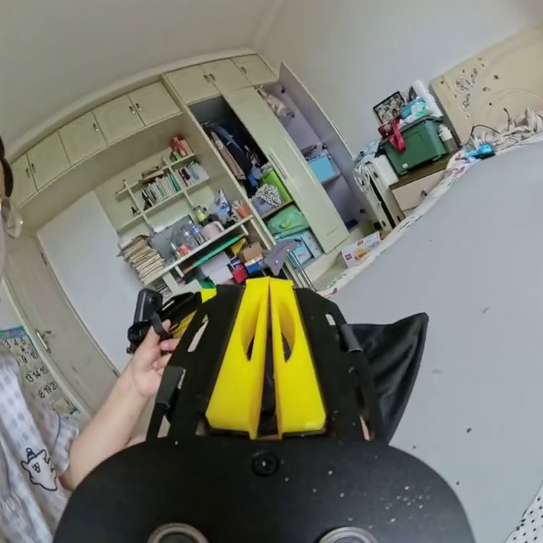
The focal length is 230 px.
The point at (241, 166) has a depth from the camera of 241.9 centimetres.
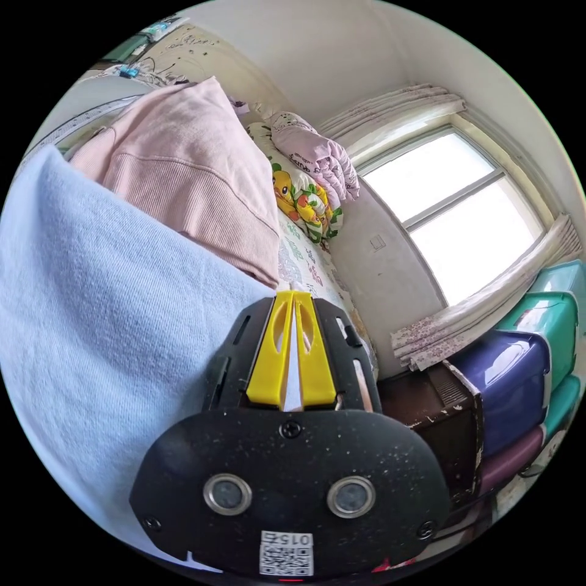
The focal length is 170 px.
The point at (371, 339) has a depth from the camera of 110.9 centimetres.
